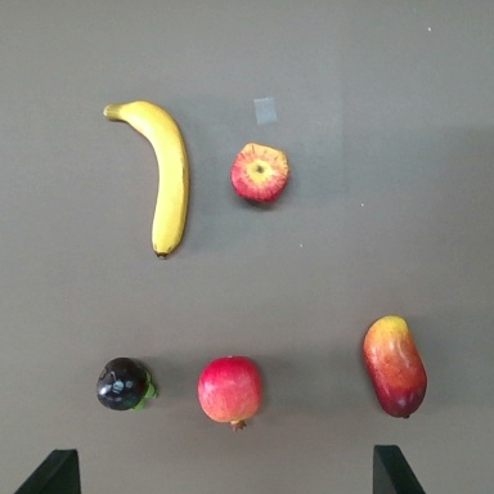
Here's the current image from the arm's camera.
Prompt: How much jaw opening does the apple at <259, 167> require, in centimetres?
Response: 6.2 cm

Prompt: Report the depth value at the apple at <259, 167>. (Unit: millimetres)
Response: 545 mm

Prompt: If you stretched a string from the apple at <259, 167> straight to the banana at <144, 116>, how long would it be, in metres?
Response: 0.151 m

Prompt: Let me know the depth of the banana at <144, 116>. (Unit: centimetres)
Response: 57.6 cm

